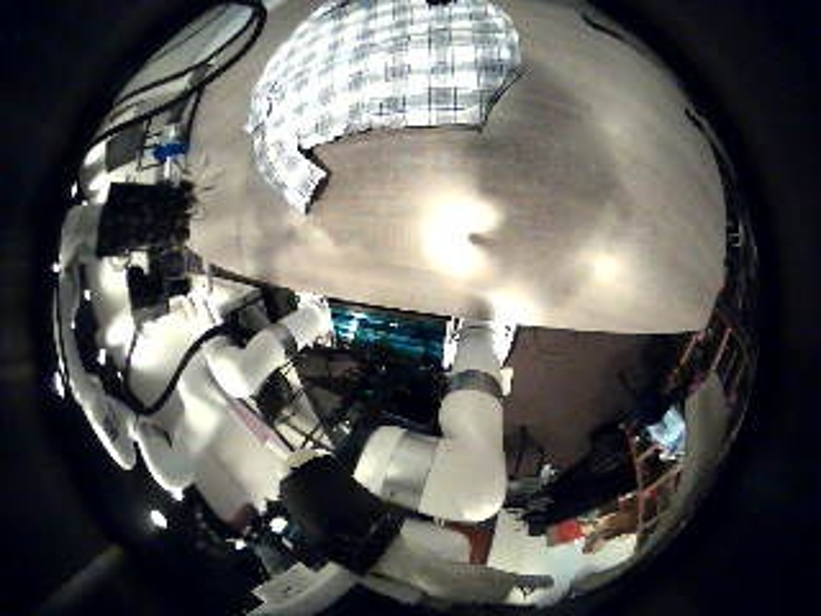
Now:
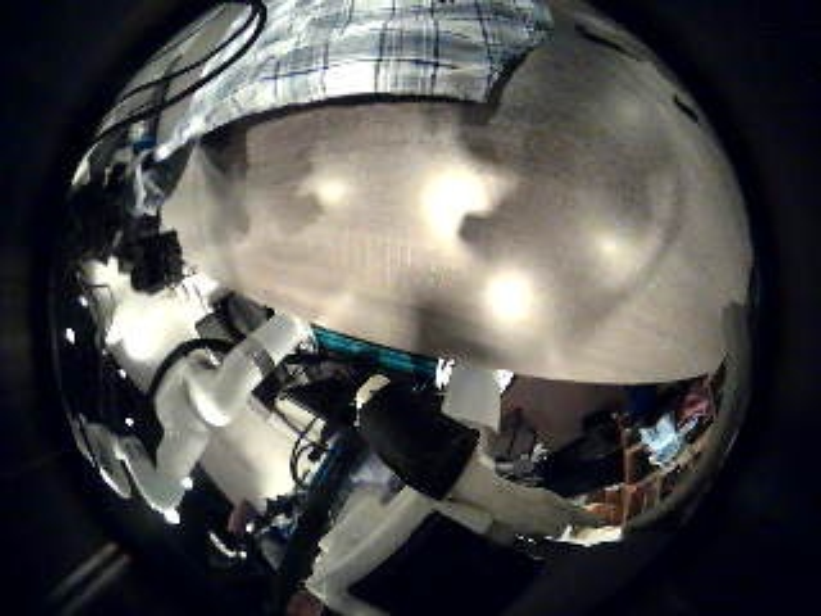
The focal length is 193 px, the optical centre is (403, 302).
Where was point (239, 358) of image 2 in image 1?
[266, 339]
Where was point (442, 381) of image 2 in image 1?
[449, 360]
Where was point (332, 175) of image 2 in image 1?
[377, 184]
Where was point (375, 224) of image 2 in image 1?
[404, 214]
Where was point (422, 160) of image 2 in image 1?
[434, 176]
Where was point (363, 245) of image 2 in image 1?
[394, 228]
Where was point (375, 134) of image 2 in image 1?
[407, 161]
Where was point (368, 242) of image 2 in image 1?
[398, 226]
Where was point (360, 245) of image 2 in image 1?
[393, 229]
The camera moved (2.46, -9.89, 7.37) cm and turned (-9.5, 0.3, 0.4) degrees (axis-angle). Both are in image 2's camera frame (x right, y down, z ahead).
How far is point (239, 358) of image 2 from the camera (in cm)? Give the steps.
In image 1: (266, 339)
Lens distortion: too large to triangulate
Depth ≈ 32.7 cm
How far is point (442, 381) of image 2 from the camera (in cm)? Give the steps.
In image 1: (449, 360)
Lens distortion: small
With the camera's turn undone = (449, 360) rotated by (9.5, -0.3, -0.4) degrees = (447, 326)
Disparity in y = 326 − 381 = -55 px
Pixels from centre = 326 − 302 = 24 px
Depth = (focal length × move down − pixels from centre × move ahead) / disparity = (193 × (-9.89) − 24 × 7.37) / (-55) = (-1908.77 − 176.88) / (-55) = -2085.65 / (-55) = 37.9 cm
